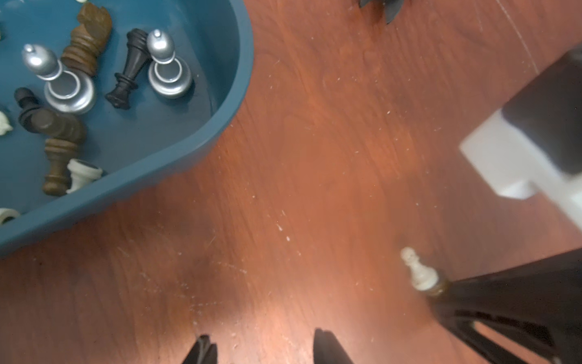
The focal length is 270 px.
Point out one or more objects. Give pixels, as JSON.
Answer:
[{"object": "shallow teal plastic storage box", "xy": [233, 74]}]

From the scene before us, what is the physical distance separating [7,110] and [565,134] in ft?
0.871

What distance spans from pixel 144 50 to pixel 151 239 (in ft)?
0.343

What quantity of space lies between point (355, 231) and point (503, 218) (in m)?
0.113

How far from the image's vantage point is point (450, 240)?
0.197 metres

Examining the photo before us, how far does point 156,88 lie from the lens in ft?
0.515

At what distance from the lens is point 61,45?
0.156m

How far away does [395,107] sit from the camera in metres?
0.203

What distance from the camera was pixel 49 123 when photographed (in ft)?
0.418

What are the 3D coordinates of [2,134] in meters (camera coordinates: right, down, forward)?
(-0.162, -0.025, 0.141)

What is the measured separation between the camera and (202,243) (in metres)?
0.161

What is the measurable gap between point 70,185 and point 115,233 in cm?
3.4

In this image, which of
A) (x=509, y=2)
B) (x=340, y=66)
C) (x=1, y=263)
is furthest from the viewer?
(x=509, y=2)

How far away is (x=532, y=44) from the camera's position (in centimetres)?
24.1

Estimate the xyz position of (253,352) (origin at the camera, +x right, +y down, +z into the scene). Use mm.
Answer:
(-23, 94, 159)

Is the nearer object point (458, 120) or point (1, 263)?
point (1, 263)

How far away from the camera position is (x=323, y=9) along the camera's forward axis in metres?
0.202
